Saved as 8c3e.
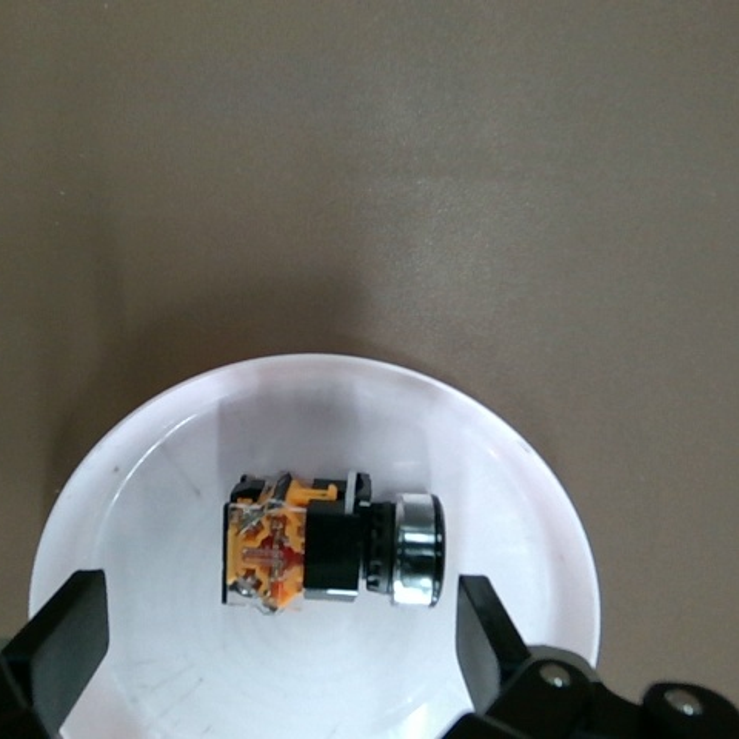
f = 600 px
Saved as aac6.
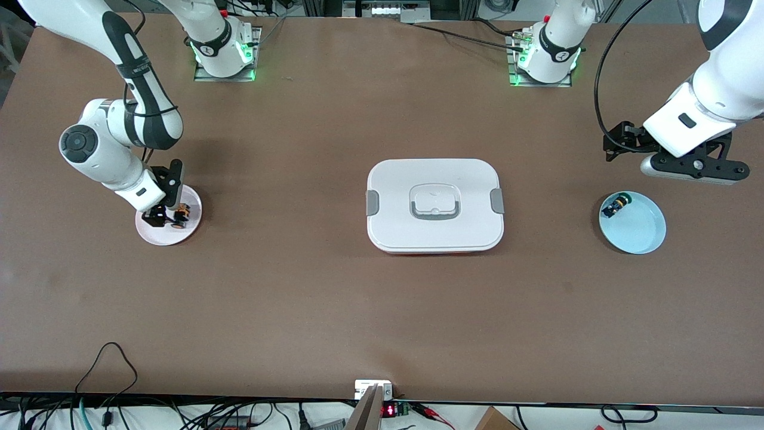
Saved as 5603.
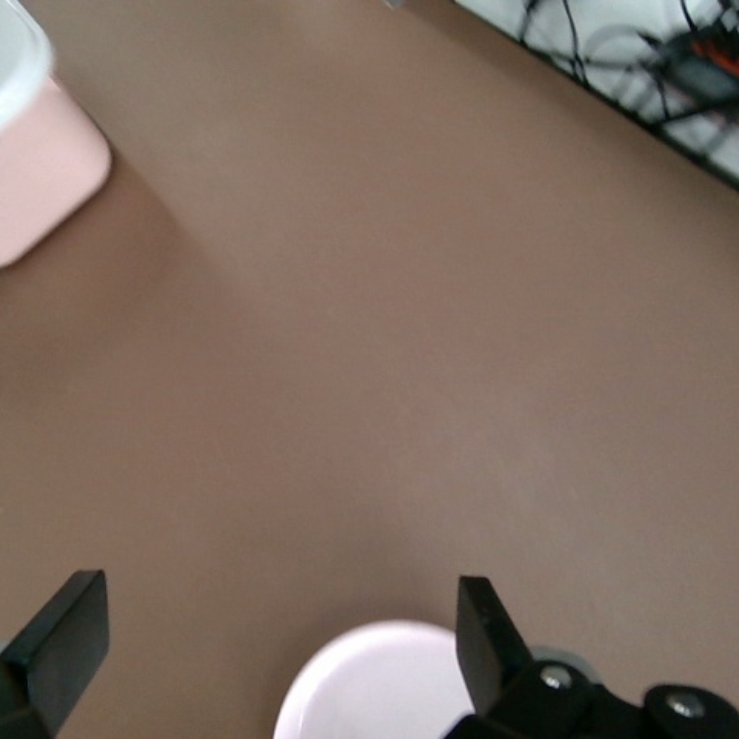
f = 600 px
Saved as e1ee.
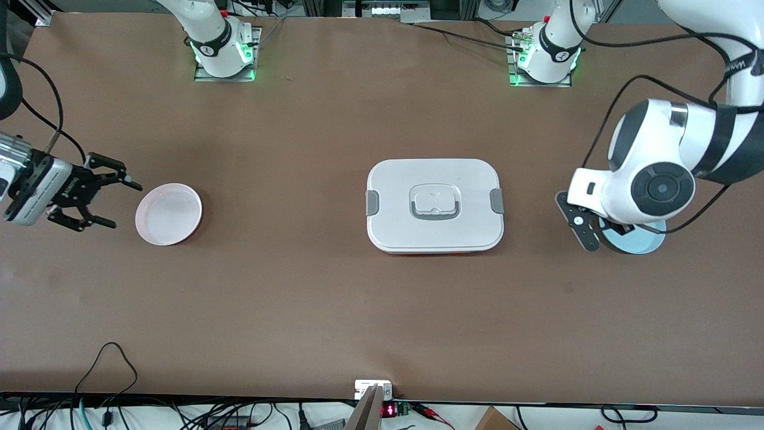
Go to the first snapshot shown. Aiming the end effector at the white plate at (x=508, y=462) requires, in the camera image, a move up.
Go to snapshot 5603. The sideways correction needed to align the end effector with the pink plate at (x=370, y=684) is 4.3 centimetres to the right.
